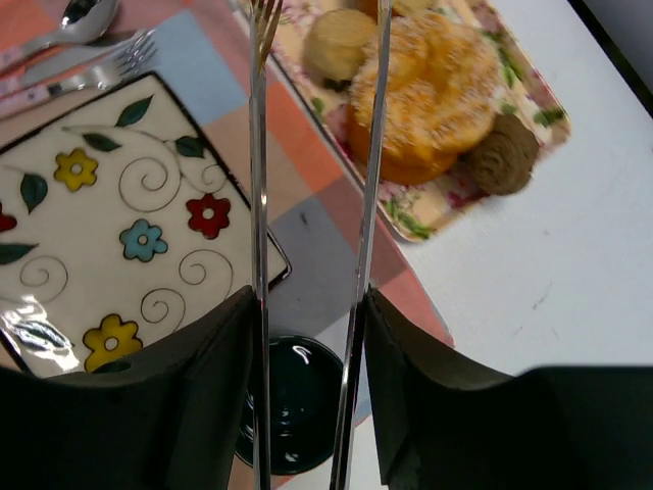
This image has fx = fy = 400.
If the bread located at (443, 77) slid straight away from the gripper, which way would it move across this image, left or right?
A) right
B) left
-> A)
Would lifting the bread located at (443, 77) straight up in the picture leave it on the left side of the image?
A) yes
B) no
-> B)
